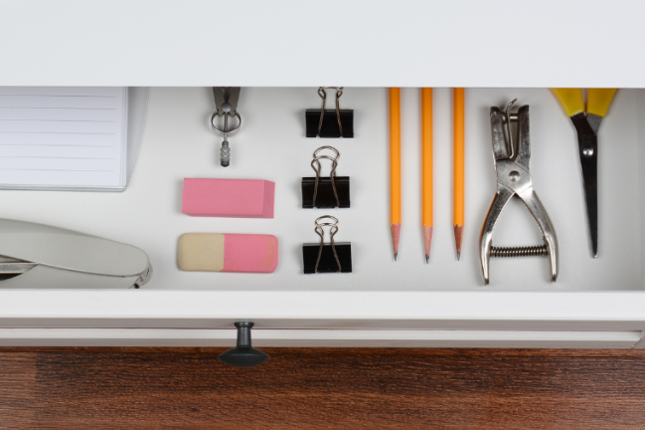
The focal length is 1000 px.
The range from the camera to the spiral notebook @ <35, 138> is 0.673 m.
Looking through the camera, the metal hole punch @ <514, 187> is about 0.662 m away.
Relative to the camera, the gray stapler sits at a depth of 0.630 m.
